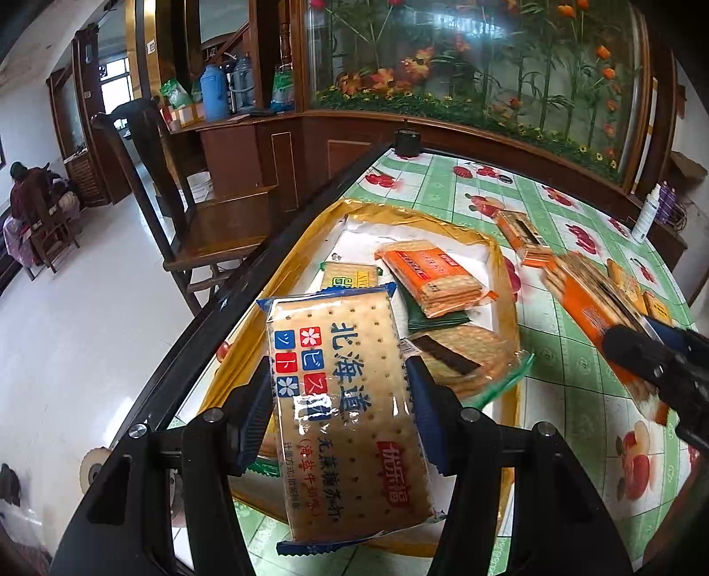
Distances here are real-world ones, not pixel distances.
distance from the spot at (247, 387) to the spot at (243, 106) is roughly 1648 mm
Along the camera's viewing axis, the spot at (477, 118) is 974 mm out.
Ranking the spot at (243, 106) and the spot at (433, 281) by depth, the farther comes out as the spot at (243, 106).
